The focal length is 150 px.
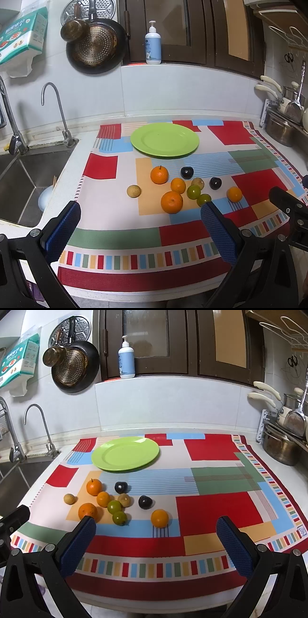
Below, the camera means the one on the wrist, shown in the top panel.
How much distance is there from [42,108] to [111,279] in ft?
2.18

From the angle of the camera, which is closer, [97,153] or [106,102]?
[97,153]

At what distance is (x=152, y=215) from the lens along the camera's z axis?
251 mm

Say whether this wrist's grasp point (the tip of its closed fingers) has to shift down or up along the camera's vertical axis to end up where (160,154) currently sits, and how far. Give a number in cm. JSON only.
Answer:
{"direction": "up", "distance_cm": 3.9}

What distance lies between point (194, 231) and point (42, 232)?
233 millimetres

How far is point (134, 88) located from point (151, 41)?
0.652 ft

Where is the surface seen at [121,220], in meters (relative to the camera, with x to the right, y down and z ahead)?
(-0.057, 0.121, 0.238)

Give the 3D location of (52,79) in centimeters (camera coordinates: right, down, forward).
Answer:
(-39.2, -30.5, 41.9)

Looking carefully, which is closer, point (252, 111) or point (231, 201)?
point (231, 201)

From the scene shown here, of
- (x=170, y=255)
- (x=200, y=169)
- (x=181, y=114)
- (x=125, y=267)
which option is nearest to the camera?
(x=125, y=267)

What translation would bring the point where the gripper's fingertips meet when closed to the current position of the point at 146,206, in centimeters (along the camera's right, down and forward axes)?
(-0.2, 6.0, 14.1)

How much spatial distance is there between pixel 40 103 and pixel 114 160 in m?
0.45

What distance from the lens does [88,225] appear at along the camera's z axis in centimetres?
22.4

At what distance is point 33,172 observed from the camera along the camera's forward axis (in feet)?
1.63

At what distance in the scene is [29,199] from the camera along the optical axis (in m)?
0.47

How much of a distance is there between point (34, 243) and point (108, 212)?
0.720 feet

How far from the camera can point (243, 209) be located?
0.829ft

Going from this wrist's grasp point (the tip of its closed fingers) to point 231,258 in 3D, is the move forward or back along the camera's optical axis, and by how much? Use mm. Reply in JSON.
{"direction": "back", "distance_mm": 72}

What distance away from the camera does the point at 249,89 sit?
546 mm

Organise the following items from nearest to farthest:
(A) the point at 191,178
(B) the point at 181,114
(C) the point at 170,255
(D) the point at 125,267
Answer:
1. (D) the point at 125,267
2. (C) the point at 170,255
3. (A) the point at 191,178
4. (B) the point at 181,114

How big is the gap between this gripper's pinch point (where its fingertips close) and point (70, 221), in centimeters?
6.6

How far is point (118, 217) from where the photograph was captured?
245 mm

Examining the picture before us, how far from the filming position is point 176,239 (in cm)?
21.1

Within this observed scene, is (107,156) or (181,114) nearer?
(107,156)

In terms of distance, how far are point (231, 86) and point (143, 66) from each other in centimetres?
39.1

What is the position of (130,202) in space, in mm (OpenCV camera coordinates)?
(-45, 97, 275)

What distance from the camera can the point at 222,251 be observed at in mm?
65
